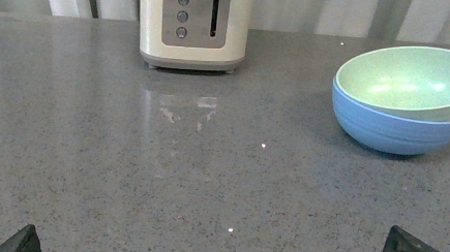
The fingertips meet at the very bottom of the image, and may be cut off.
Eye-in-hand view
### What lateral offset separates the blue bowl at pixel [387, 132] from the gripper's fingertips?
1. 7.9 in to the left 2. 7.9 in to the right
2

### How far ahead, along the approach direction, is the blue bowl at pixel [387, 132] from the gripper fingers?
1. 10.7 in 2. 4.9 in
1

